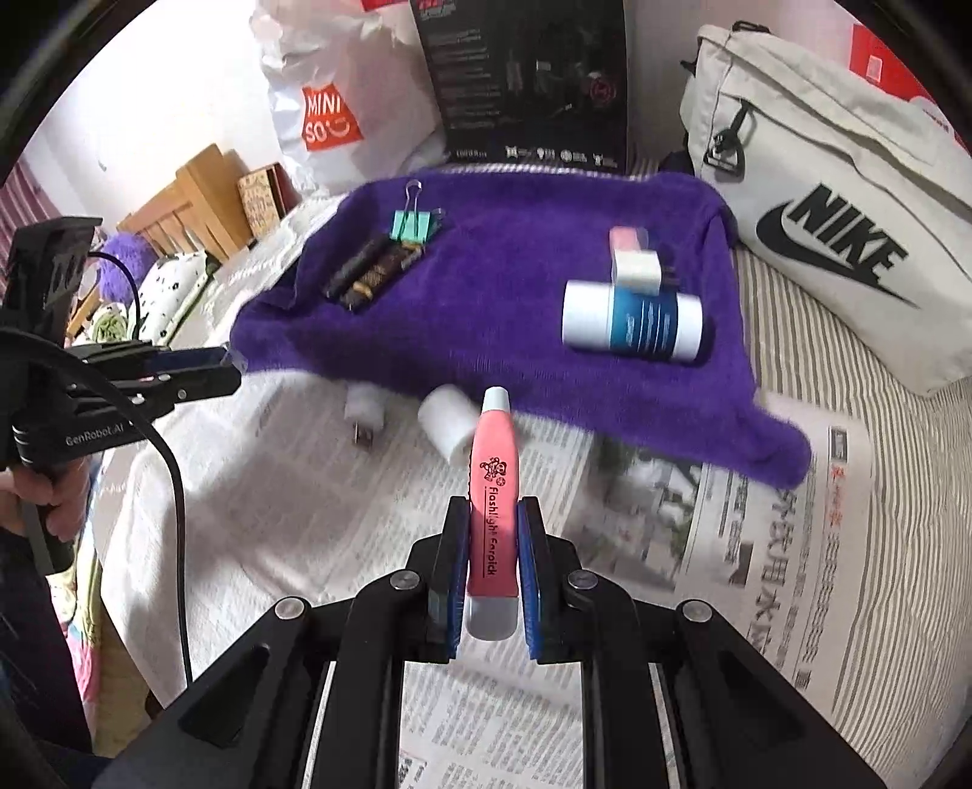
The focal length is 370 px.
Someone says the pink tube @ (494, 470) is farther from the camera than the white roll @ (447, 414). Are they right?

No

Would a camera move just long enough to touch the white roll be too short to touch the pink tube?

No

